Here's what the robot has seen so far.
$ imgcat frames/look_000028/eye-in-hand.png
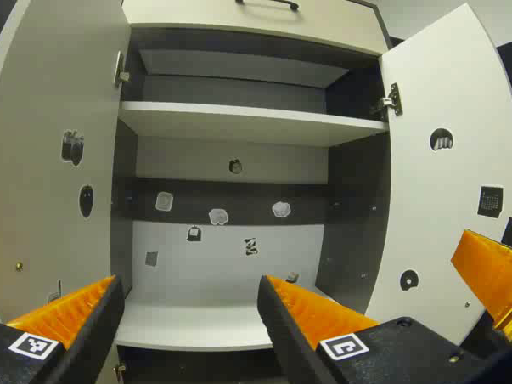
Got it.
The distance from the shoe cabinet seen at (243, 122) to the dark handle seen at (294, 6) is 28.0 cm.
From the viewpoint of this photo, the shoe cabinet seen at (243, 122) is 44.2 cm away.
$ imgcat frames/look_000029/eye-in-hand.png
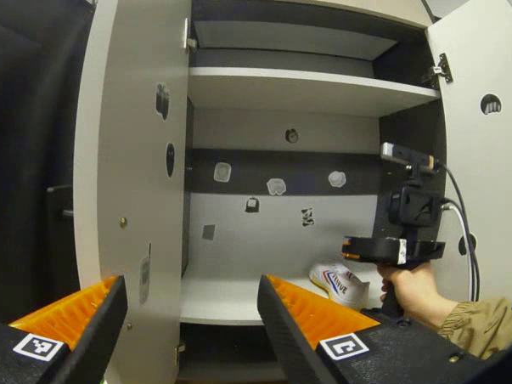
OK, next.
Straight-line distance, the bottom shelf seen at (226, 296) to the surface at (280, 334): 47.8 cm.
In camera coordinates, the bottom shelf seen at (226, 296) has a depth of 54.2 cm.
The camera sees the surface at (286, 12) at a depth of 40.3 cm.
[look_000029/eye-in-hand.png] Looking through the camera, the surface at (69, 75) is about 55.5 cm away.
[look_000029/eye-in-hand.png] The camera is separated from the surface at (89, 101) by 10.5 cm.
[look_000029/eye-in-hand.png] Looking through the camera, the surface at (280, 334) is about 10.5 cm away.
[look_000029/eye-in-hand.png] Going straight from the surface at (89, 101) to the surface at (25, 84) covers 66.7 cm.
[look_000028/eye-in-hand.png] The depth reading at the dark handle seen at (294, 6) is 39.5 cm.
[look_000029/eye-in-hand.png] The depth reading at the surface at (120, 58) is 11.9 cm.
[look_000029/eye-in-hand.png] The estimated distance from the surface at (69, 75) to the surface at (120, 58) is 67.7 cm.
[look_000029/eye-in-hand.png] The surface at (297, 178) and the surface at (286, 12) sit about 41.5 cm from each other.
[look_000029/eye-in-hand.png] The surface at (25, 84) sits 45.7 cm from the camera.
